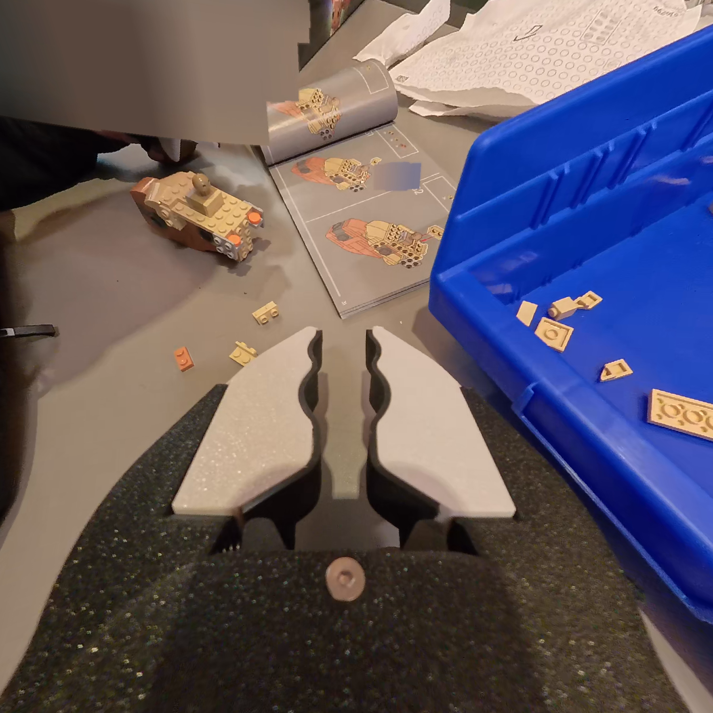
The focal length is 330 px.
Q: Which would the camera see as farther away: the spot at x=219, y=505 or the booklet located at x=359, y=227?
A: The booklet located at x=359, y=227.
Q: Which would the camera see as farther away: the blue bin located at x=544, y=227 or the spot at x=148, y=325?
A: The spot at x=148, y=325.
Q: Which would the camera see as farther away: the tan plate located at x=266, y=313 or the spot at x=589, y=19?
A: The spot at x=589, y=19.
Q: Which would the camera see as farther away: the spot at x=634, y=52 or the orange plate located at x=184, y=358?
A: The spot at x=634, y=52.
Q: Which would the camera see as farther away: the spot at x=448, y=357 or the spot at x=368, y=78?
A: The spot at x=368, y=78.
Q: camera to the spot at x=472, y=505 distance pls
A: 6.5 cm.
